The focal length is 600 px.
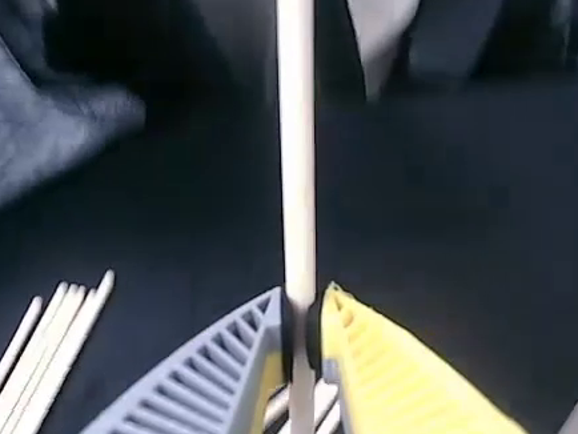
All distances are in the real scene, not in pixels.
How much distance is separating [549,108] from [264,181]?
0.180m

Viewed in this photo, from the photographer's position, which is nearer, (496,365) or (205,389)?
(205,389)

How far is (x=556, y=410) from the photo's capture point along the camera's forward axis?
287 millimetres

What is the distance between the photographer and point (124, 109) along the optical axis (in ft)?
1.319

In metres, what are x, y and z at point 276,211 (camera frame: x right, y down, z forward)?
(-0.007, -0.004, 0.357)

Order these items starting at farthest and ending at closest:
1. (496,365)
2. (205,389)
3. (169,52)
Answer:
(169,52)
(496,365)
(205,389)

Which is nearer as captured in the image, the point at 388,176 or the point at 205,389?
the point at 205,389

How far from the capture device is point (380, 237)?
33.9cm

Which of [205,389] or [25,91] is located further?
[25,91]

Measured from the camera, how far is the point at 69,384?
12.72 inches

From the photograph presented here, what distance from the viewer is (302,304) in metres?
0.135

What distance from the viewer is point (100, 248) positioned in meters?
0.358

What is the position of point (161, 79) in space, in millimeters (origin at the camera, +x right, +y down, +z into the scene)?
(-85, -93, 413)

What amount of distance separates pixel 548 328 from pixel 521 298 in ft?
0.065

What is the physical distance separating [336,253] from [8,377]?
184 mm

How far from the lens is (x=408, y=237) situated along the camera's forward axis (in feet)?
1.107

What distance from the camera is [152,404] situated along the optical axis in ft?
0.313

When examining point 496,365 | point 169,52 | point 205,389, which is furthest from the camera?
point 169,52

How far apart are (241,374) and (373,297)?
0.228 m

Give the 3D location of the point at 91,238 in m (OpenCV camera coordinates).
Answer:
(-0.115, 0.013, 0.362)

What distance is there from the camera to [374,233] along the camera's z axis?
341 mm

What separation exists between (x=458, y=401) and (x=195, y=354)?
46mm

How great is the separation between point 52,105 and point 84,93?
24mm
